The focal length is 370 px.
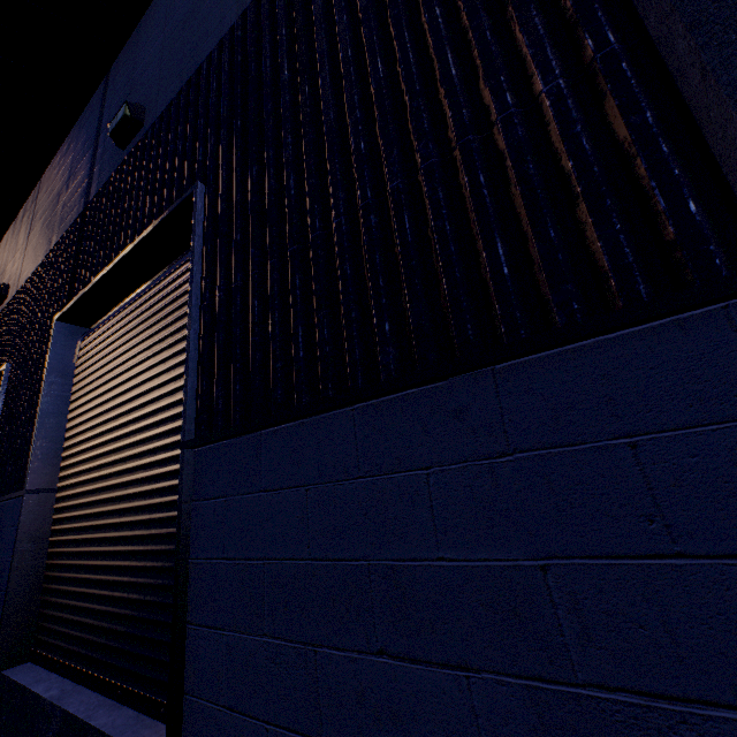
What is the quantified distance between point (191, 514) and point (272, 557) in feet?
2.30

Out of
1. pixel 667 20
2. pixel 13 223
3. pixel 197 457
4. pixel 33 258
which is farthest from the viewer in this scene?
pixel 13 223

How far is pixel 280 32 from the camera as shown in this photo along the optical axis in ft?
8.50

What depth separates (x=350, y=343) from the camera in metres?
1.63

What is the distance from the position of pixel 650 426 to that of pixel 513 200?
2.81 feet

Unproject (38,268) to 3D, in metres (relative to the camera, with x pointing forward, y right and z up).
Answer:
(5.62, -5.04, 1.52)

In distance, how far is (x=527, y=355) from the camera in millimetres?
1167

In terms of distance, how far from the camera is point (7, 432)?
477 cm

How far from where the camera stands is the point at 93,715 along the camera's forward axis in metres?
2.34

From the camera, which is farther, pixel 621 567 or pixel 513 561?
pixel 513 561

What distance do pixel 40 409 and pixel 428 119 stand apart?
4741 millimetres

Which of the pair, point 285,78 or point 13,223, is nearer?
point 285,78

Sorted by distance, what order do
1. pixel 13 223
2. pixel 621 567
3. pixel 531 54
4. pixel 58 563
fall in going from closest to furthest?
pixel 621 567
pixel 531 54
pixel 58 563
pixel 13 223

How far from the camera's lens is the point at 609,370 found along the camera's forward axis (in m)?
1.04

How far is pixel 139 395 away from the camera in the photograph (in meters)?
3.21

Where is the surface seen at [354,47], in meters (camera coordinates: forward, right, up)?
(2.05, -0.08, 1.78)

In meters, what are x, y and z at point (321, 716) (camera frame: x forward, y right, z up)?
(1.35, -0.17, -1.28)

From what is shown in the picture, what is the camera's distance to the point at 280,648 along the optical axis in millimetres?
1522

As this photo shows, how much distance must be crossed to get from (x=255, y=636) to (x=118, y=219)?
4139 millimetres

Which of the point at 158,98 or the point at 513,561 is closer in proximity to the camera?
the point at 513,561

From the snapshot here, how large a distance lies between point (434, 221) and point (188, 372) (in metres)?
1.72

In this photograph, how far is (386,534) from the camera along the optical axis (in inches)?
53.0

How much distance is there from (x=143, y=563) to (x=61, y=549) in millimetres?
1632
